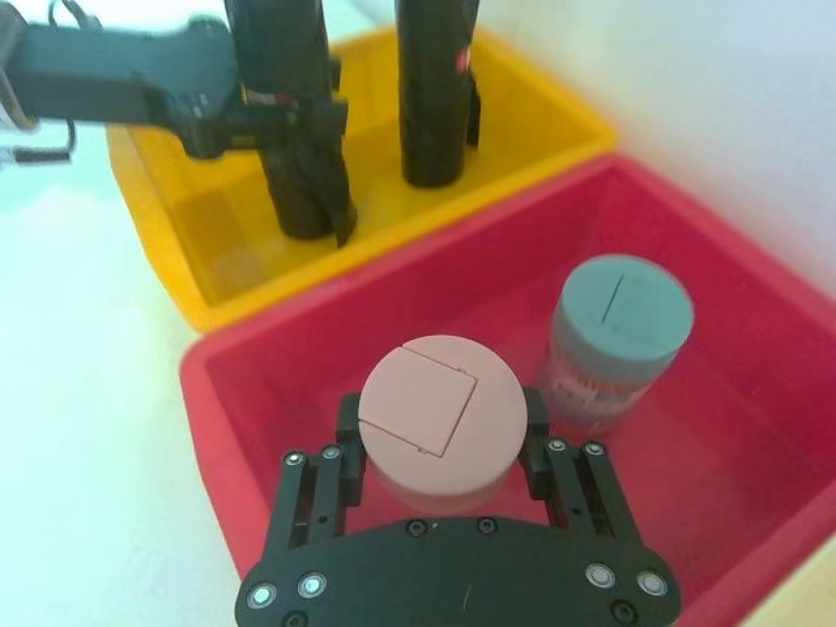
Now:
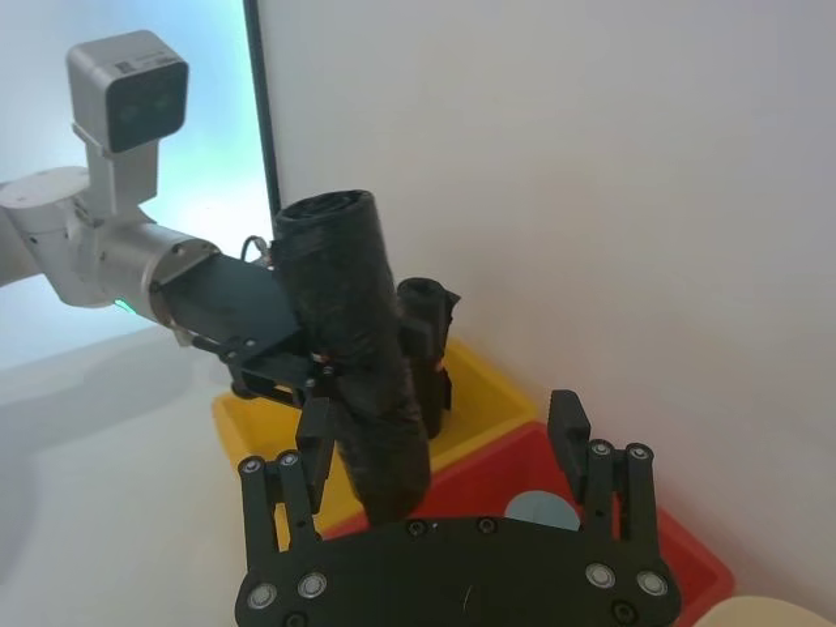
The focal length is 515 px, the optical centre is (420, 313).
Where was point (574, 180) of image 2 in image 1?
out of view
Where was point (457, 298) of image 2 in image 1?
out of view
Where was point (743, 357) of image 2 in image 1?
out of view
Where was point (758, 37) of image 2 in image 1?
out of view
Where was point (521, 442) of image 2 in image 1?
[589, 181]
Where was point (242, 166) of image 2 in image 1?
out of view
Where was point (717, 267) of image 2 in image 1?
out of view
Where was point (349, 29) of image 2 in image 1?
out of view
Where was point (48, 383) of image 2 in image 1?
out of view
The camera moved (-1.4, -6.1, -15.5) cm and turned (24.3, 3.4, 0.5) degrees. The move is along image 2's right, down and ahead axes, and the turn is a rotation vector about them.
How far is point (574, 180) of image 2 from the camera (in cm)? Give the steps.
In image 1: out of view, so can't triangulate
Estimated depth: about 38.7 cm
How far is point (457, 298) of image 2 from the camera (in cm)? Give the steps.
In image 1: out of view, so can't triangulate
Estimated depth: about 46.1 cm
